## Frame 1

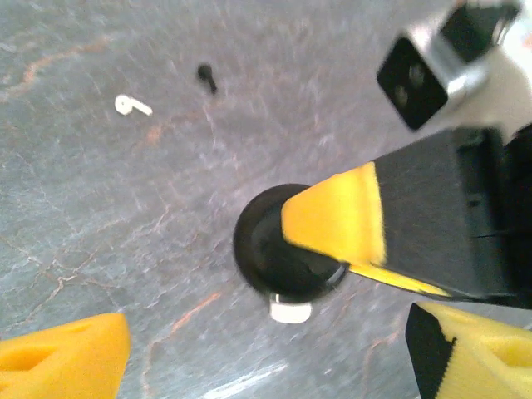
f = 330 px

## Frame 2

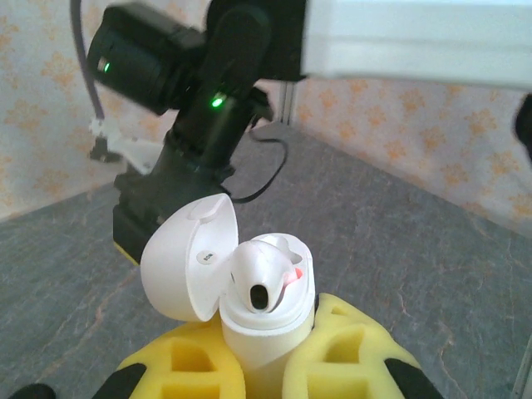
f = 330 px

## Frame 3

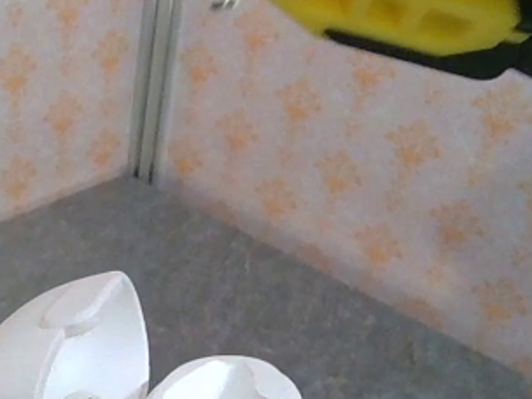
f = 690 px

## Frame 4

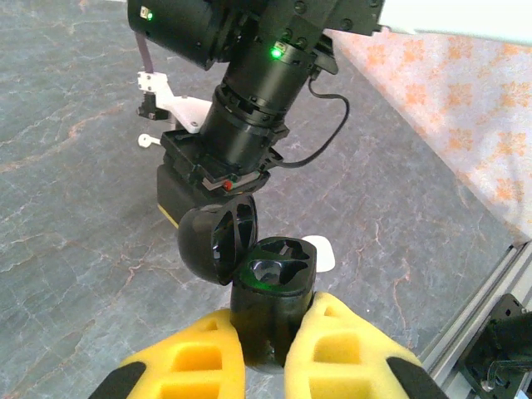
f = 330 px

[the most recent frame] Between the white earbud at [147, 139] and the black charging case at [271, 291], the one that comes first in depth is the black charging case.
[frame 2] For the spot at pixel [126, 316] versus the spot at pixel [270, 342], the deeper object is the spot at pixel [126, 316].
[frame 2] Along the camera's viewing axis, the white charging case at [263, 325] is 0.063 m out.
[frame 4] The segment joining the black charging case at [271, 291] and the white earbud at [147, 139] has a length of 0.371 m.
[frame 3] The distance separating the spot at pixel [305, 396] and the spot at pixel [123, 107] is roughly 0.464 m.
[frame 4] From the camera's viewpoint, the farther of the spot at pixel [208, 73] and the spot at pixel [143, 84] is the spot at pixel [208, 73].
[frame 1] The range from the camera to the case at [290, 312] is 0.329 m.
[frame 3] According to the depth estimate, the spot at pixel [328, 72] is 0.781 m from the camera.
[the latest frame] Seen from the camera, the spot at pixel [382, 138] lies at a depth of 0.644 m.
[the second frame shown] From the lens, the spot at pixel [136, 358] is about 0.063 m away.
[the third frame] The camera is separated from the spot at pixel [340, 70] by 0.773 m.
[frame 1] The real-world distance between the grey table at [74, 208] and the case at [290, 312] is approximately 0.224 m.
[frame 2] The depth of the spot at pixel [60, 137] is 0.569 m.
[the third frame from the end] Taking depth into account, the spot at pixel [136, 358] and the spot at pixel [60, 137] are 0.620 m apart.
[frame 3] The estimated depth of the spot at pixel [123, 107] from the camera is 0.887 m.
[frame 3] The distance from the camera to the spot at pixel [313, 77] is 0.791 m.
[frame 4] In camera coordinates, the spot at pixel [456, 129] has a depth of 0.709 m.
